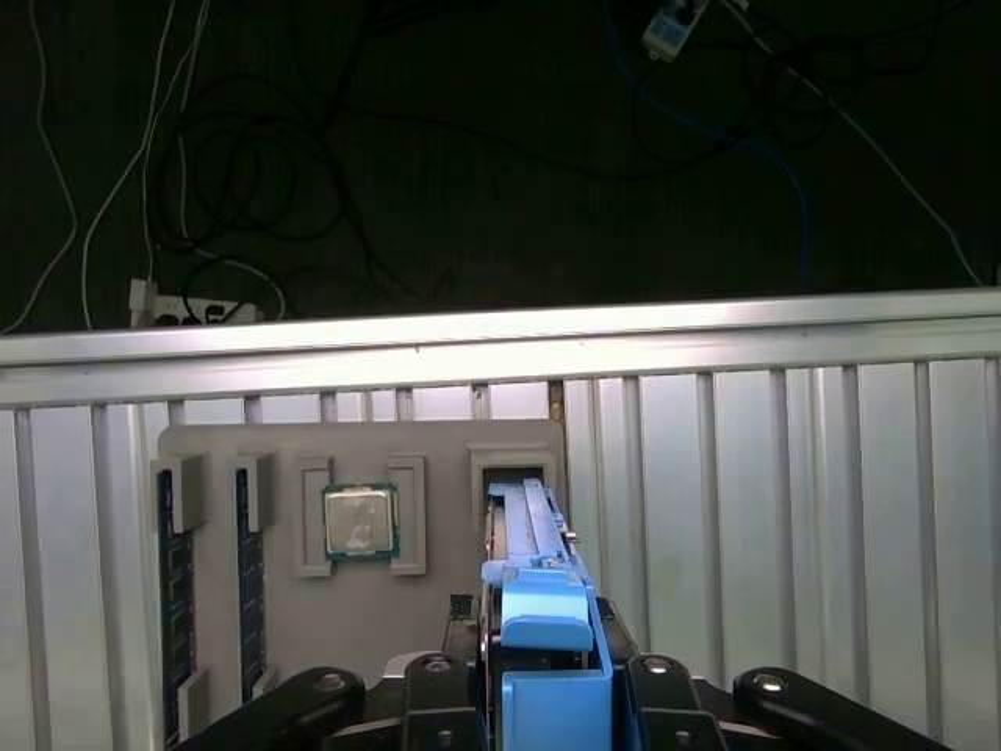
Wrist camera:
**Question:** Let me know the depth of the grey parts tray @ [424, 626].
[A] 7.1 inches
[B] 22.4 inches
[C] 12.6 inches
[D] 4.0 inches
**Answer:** [C]

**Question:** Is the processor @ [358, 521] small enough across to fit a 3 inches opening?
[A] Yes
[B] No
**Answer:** [A]

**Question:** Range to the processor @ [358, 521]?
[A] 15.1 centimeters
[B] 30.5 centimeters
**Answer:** [B]

